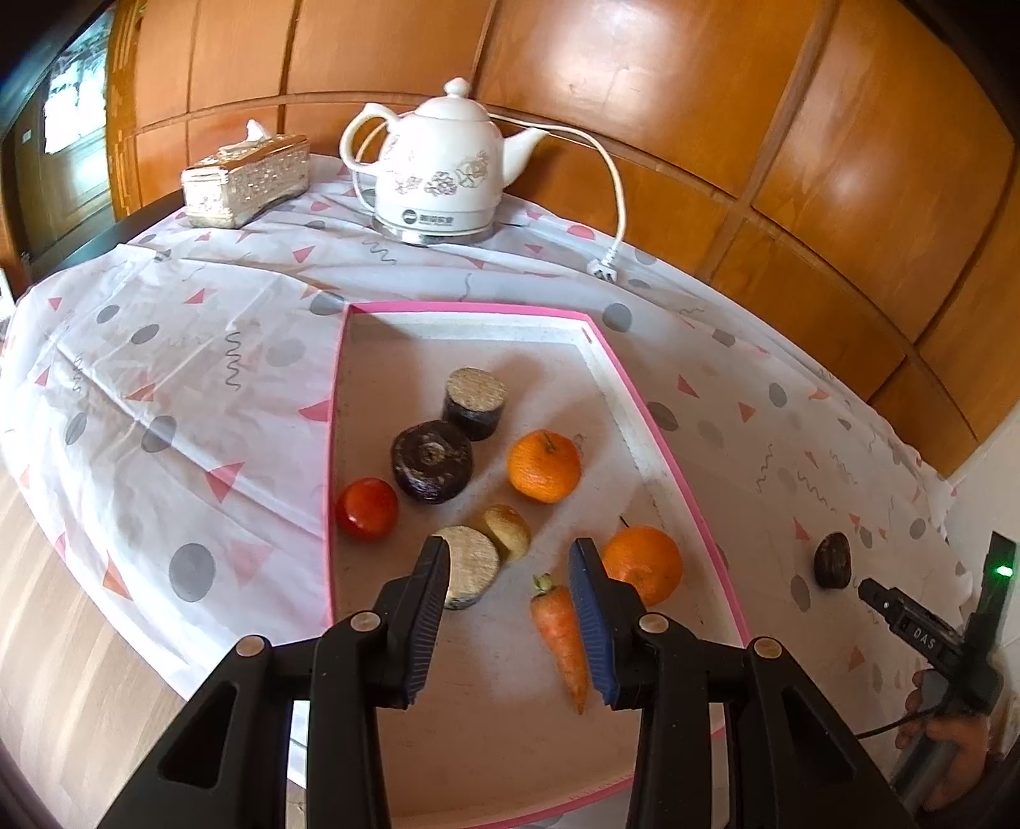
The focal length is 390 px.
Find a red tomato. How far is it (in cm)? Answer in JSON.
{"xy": [366, 518], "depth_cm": 15.9}
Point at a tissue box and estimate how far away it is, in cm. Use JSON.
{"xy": [245, 178], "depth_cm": 32.0}
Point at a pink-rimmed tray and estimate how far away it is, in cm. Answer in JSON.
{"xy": [663, 439], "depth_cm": 22.5}
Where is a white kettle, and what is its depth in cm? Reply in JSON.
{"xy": [445, 171], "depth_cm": 32.0}
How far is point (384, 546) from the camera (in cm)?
17.5
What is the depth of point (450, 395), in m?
0.209
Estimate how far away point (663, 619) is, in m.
0.076
